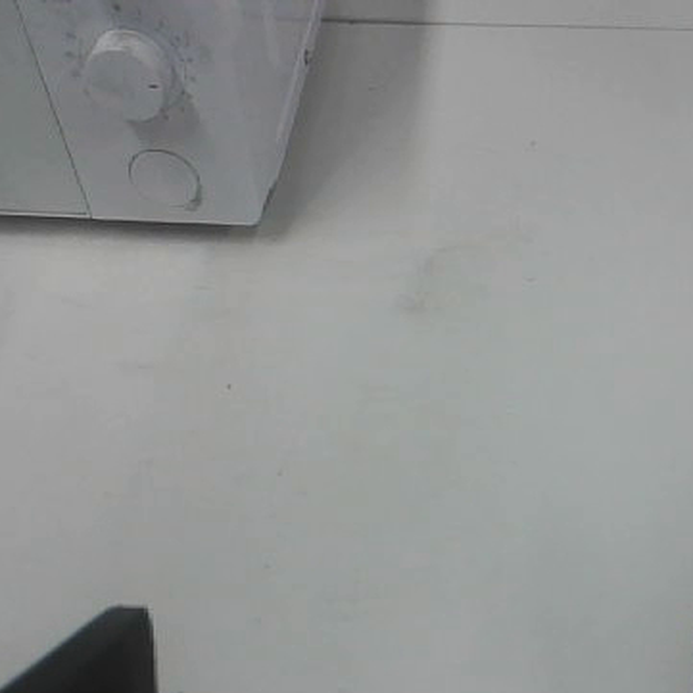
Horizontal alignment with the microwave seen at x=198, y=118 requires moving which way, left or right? left
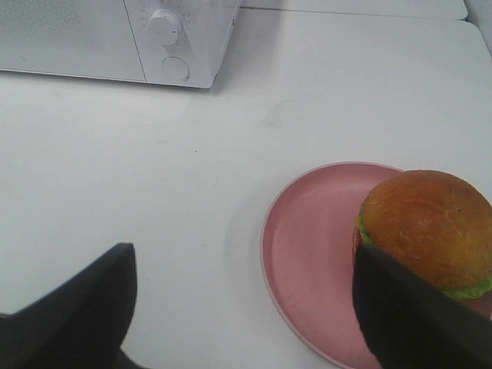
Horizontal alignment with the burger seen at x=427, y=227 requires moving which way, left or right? right
